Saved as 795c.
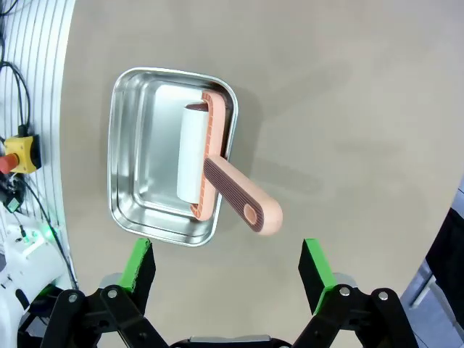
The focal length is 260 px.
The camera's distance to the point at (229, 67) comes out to 27.7 cm.
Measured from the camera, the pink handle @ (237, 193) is 19.4 cm away.
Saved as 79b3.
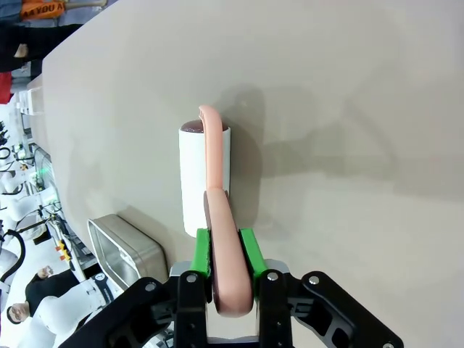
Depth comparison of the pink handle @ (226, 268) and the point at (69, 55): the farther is the point at (69, 55).
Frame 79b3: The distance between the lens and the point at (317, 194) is 20.2 cm.
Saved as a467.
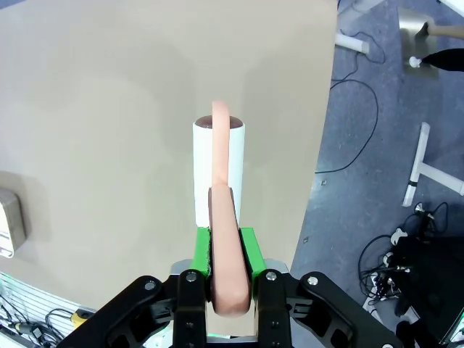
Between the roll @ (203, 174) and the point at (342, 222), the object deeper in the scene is the point at (342, 222).
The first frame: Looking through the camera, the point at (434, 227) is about 32.4 cm away.
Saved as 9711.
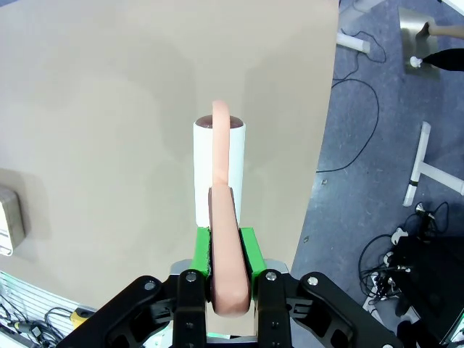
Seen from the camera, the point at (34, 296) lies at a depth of 64.2 cm.
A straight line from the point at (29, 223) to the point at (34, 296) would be 48.4 cm long.
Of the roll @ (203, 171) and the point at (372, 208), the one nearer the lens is the roll @ (203, 171).
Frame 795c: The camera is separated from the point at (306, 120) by 29.0 cm.
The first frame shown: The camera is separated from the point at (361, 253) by 34.6 cm.
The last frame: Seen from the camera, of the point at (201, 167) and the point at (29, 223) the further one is the point at (29, 223).
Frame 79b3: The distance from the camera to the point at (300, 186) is 21.0 cm.
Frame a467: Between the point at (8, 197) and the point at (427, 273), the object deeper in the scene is the point at (427, 273).
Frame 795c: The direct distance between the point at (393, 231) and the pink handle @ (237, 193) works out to 27.7 cm.
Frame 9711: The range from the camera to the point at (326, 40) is 31.2 cm.
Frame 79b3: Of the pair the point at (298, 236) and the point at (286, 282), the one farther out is the point at (298, 236).
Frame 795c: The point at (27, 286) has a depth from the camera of 44.9 cm.
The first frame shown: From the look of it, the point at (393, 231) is 33.1 cm from the camera.
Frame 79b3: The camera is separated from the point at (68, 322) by 64.0 cm.
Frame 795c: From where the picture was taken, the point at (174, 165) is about 32.0 cm away.
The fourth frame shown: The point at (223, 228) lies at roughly 14.5 cm from the camera.
